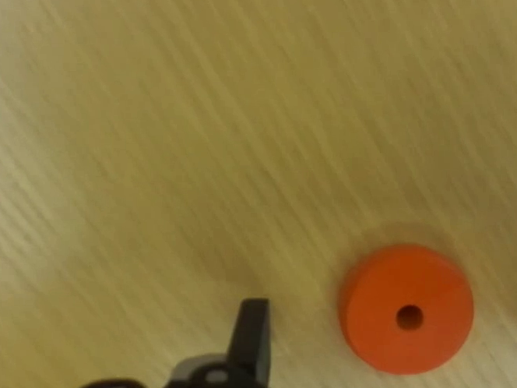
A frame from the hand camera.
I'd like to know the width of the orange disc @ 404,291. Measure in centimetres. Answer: roughly 3.7 cm
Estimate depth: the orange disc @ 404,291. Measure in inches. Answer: roughly 6.1 in
